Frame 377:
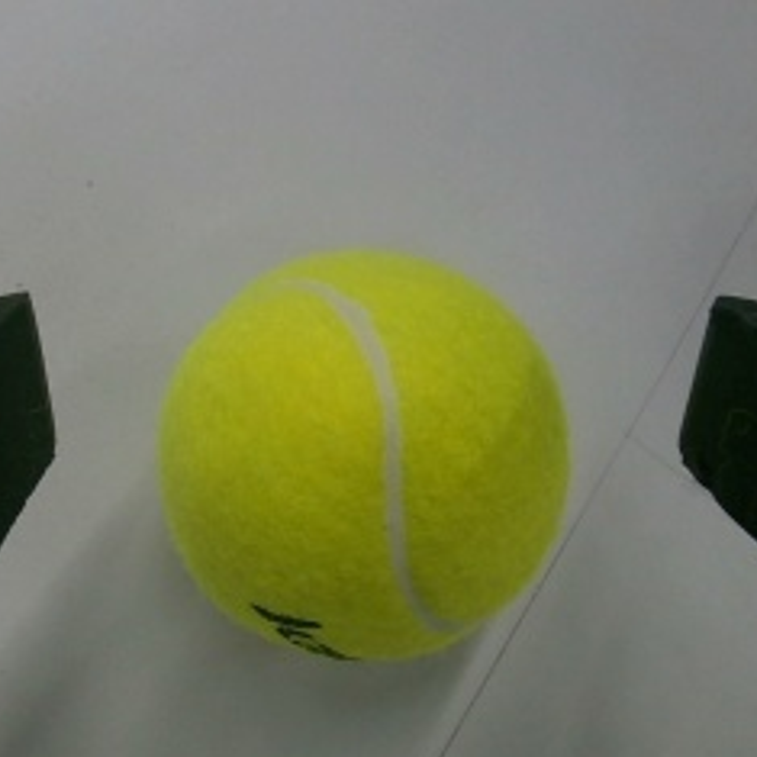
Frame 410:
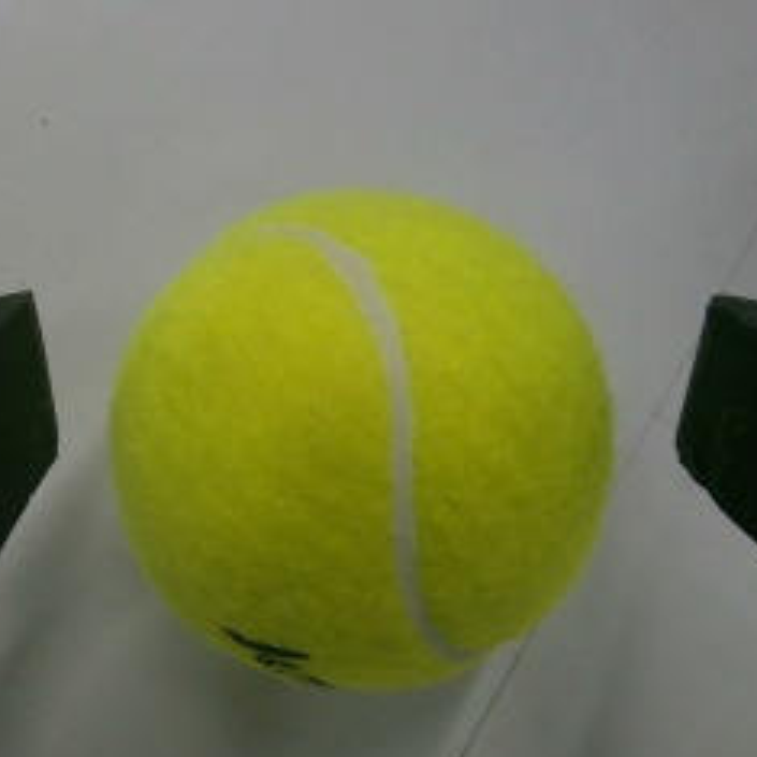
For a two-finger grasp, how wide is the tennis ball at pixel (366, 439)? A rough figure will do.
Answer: 2 in
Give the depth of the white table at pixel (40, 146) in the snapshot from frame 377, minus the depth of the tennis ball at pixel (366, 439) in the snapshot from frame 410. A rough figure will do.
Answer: 4 in
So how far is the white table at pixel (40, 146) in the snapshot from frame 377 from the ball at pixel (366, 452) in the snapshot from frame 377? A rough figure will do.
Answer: 5 in
